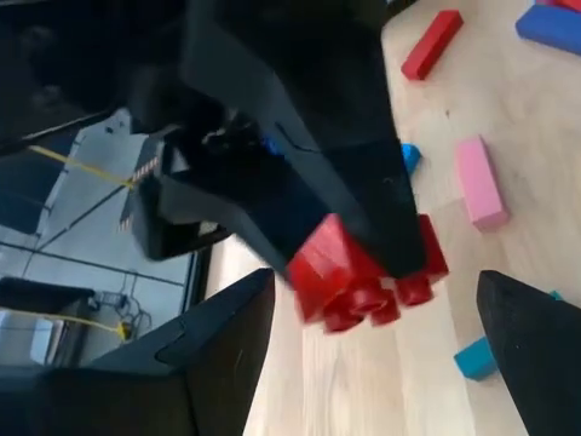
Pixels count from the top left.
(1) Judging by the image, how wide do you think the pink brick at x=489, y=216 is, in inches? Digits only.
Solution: 0.9
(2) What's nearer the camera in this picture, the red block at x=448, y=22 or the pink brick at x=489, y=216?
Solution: pink brick
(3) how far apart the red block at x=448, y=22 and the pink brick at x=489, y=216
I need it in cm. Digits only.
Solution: 22.5
